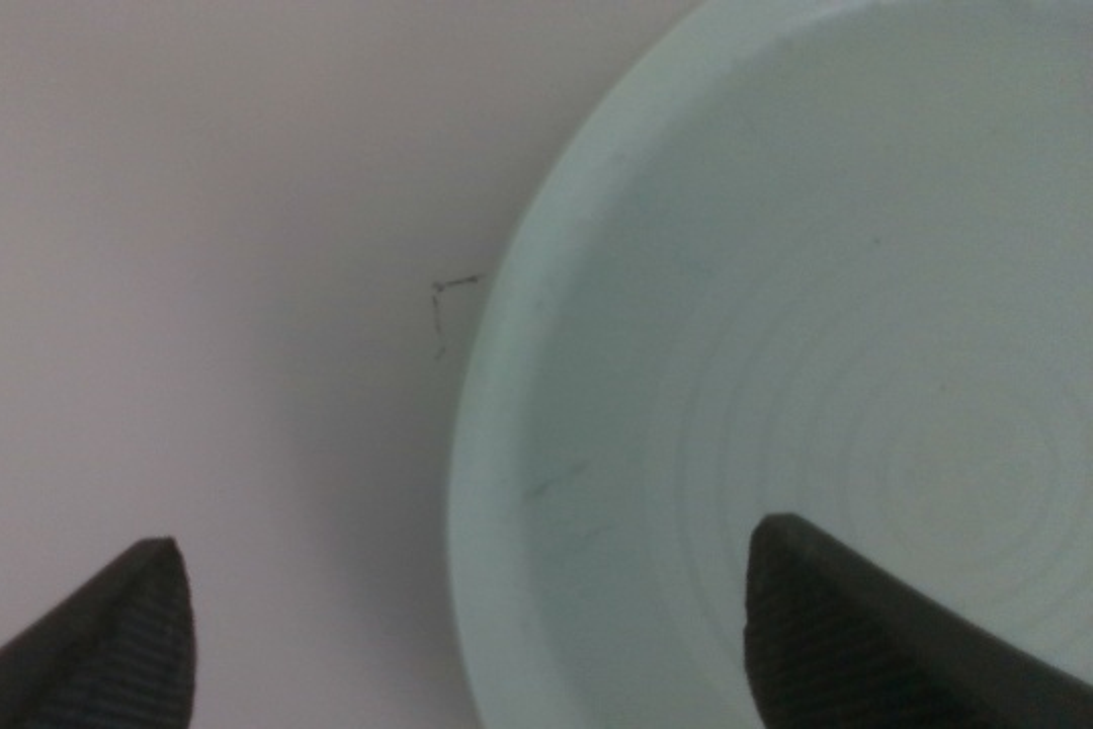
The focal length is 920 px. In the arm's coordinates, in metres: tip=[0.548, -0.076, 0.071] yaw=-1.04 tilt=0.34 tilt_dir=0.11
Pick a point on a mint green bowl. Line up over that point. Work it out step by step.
Mint green bowl: pixel (784, 337)
Going straight down, the gripper lands at: (429, 520)
Gap right in the image ≈ 0.068 m
Gap up in the image ≈ 0.032 m
Image right, in the arm's axes = (cos(yaw), sin(yaw)) = (cos(-1.04), sin(-1.04)) = (0.506, -0.862)
Image up, in the arm's axes = (-sin(yaw), cos(yaw)) = (0.862, 0.506)
Move = gap right × image right + gap up × image up = 0.068 × (0.506, -0.862) + 0.032 × (0.862, 0.506) = (0.062, -0.042) m
Goal = tip + move = (0.548, -0.076) + (0.062, -0.042) = (0.610, -0.118) m
Length of the move = √(0.062² + (-0.042)²) = 0.075 m
Lined up already (within 0.02 m)? 0.075 ≥ 0.02, so no
